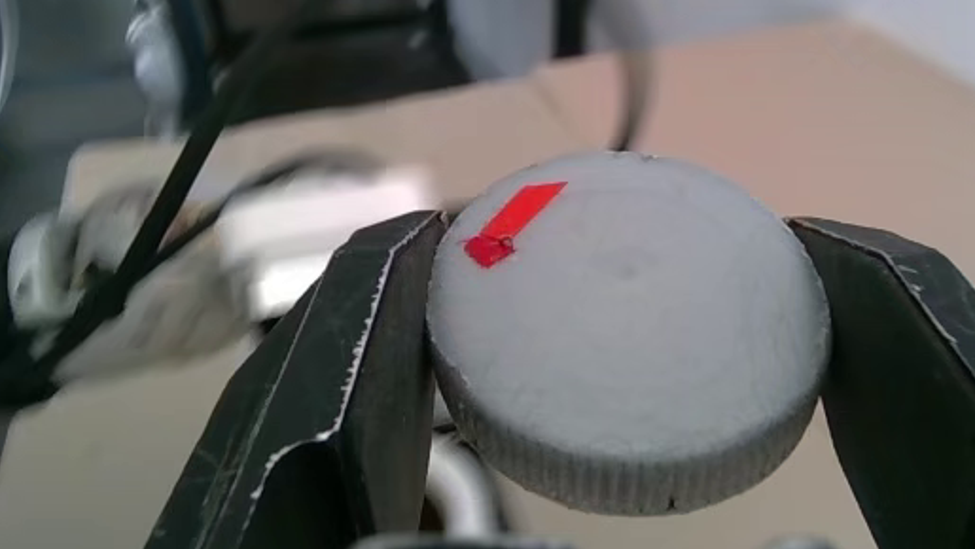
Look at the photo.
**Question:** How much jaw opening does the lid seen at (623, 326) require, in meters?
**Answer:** 0.045 meters.

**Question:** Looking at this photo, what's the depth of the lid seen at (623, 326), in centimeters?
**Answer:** 8.4 centimeters.

